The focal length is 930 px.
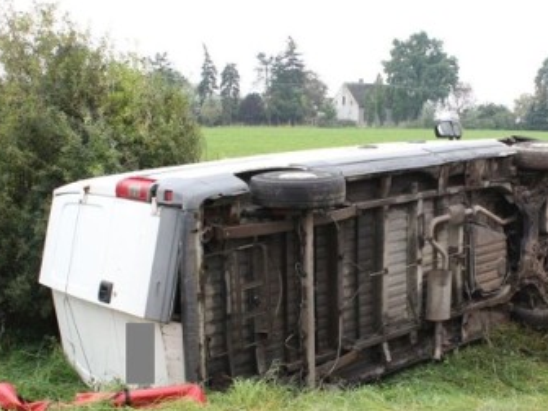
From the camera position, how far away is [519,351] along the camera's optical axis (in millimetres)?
9662

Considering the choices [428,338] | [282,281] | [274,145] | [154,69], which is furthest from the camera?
[274,145]

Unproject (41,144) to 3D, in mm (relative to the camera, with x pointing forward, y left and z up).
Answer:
(11068, 2642, 691)

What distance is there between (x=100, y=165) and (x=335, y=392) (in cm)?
473

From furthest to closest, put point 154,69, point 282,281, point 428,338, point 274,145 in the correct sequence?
1. point 274,145
2. point 154,69
3. point 428,338
4. point 282,281

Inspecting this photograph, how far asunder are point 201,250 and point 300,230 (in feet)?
3.43

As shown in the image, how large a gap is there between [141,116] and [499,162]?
442cm

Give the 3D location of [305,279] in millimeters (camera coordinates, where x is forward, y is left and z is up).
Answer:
(7700, -262, -612)

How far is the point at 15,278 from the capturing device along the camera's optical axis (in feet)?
35.4

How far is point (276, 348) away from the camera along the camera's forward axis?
7.68 m

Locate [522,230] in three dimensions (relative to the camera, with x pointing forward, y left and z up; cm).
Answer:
(1028, -279, -28)

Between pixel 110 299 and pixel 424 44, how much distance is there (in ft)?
232

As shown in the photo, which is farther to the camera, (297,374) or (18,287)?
(18,287)

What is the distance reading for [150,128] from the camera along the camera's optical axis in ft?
38.4

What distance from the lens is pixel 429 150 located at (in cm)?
904

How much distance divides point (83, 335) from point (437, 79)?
69.1 meters

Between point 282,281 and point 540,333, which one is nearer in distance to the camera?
point 282,281

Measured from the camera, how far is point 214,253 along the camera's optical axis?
712 centimetres

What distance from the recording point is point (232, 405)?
6.05m

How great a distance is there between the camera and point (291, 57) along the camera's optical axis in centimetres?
7869

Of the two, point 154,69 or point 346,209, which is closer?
point 346,209

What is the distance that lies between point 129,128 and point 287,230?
14.5 ft

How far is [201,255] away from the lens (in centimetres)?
691
